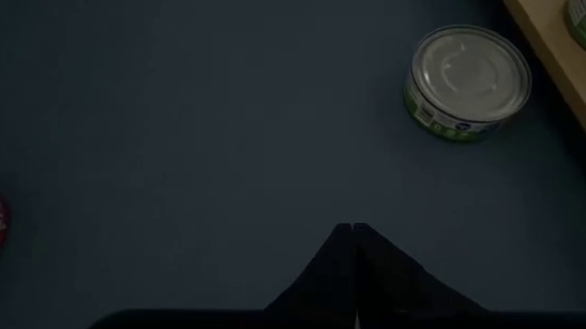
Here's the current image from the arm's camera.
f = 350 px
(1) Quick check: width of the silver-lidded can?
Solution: 8.4 centimeters
